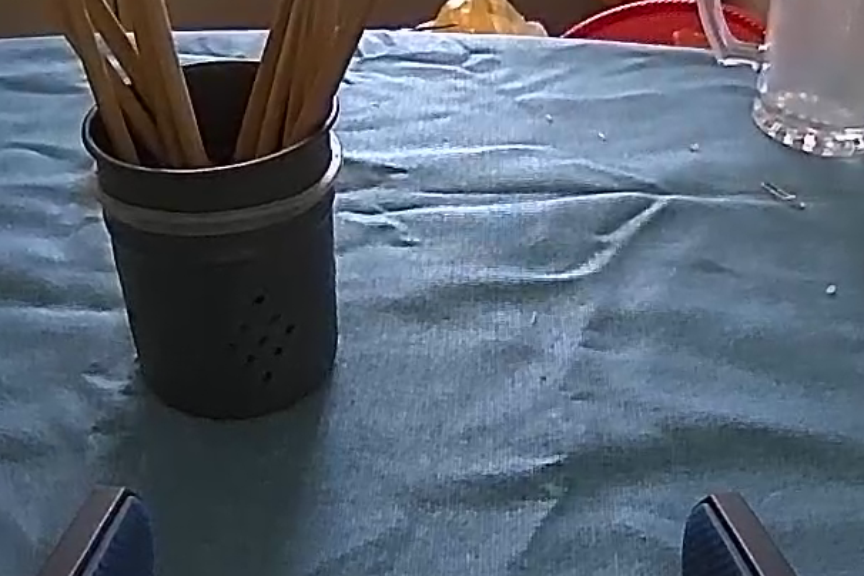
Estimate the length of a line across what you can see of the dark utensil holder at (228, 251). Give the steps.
Real size ≈ 7.2 cm
Edges: (116, 265), (334, 265)
Size in the image = 334 − 116 = 218 px
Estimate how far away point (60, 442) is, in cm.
28.8
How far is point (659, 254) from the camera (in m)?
0.381
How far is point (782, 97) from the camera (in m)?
0.476
